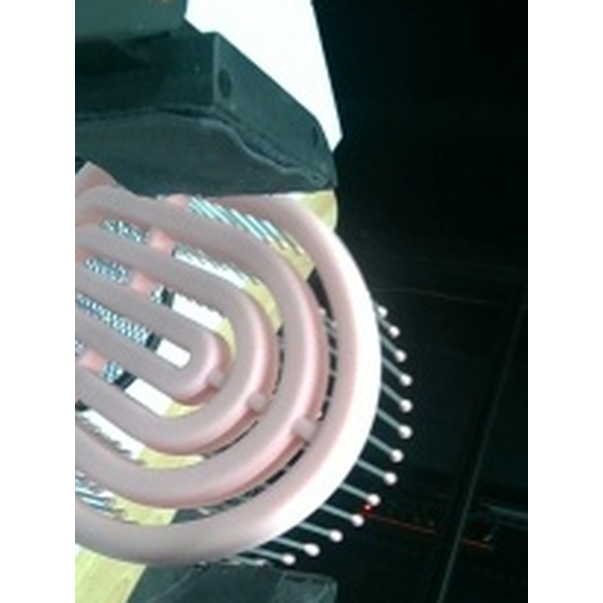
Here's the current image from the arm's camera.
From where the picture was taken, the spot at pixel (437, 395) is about 1.30 m away.
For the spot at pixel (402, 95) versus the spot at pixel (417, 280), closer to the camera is the spot at pixel (402, 95).
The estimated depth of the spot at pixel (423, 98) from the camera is 1.25 m.
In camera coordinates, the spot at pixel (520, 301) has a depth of 1.31 m.
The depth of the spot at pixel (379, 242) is 1.48 m.
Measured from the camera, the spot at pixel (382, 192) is 1.43 m away.
